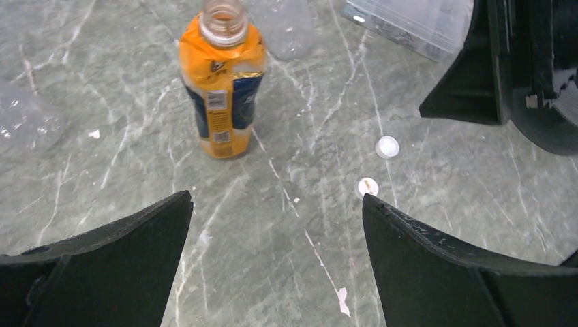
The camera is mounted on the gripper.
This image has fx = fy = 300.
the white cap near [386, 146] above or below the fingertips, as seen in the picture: above
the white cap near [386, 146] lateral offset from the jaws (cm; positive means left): -14
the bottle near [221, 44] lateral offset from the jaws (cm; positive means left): 4
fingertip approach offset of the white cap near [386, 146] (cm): 20
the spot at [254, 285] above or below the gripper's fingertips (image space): below
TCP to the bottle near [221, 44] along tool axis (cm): 11
